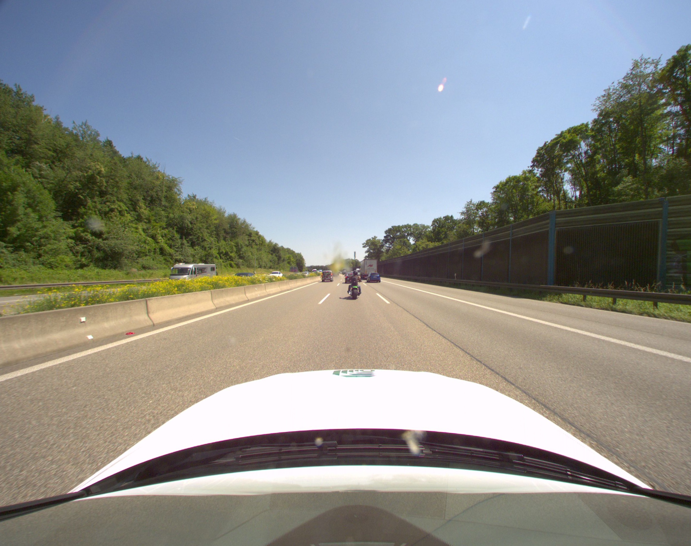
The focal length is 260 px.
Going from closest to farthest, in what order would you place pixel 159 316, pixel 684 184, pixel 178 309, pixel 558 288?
pixel 159 316, pixel 178 309, pixel 558 288, pixel 684 184

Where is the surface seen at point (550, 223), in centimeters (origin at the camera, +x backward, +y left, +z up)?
(-1500, -1163, 277)

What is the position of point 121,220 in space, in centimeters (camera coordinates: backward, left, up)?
(-4056, 3594, 783)

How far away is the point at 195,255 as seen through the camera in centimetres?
5460

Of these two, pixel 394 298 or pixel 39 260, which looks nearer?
pixel 394 298

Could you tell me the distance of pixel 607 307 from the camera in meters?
9.98

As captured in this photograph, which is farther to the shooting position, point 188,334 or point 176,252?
point 176,252

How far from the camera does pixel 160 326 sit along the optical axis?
7.68m

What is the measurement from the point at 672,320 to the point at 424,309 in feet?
23.1

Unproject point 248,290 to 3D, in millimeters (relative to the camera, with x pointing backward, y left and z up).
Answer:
(-15133, 5971, -1126)

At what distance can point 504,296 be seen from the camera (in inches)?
601

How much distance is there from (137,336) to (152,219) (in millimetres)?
56905

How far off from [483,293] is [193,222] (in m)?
63.4

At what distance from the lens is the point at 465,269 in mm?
26200

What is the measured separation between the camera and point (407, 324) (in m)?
7.44

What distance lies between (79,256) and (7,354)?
1634 inches

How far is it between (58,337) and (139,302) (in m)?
2.22

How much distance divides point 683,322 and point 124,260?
4881cm

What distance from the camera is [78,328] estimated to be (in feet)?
18.7

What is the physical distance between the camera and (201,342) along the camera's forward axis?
581cm

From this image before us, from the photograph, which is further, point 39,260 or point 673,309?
point 39,260

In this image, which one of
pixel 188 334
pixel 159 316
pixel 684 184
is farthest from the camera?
pixel 684 184

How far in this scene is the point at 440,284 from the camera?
29.5 m
